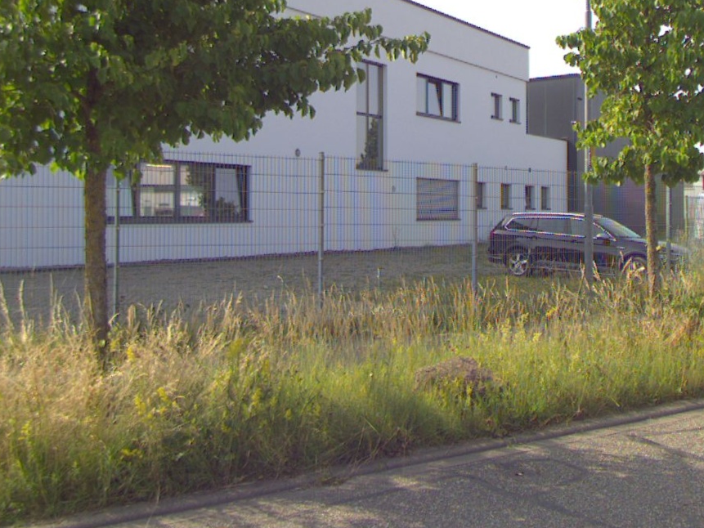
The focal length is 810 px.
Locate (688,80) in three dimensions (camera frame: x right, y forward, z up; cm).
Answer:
(325, 758, 170)

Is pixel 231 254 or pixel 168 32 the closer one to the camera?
pixel 168 32

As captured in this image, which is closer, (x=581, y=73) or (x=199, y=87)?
(x=199, y=87)

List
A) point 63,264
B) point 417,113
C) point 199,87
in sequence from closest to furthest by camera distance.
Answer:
1. point 199,87
2. point 63,264
3. point 417,113

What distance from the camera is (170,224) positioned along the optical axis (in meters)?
21.3

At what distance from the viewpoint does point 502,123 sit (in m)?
36.2

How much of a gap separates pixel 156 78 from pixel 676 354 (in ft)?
17.4

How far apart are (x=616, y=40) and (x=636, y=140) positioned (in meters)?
1.03

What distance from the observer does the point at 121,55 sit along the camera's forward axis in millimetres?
4538

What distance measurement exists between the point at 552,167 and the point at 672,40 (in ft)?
111

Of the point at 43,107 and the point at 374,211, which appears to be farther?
the point at 374,211

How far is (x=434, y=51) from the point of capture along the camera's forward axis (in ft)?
103

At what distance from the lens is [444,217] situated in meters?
32.5

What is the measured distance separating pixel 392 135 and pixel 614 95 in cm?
2152

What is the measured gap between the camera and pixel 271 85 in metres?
5.19

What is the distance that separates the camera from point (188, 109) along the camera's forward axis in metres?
4.72

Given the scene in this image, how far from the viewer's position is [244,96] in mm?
5030

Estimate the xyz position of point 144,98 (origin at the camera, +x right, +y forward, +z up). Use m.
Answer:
(-1.19, 4.58, 0.92)

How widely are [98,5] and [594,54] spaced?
17.0ft

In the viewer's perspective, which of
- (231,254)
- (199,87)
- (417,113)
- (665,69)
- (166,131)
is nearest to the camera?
(166,131)

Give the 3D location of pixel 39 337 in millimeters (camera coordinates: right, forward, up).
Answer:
(-3130, 8245, -689)

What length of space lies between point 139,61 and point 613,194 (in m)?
10.6

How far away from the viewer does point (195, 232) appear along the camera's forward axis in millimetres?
22027
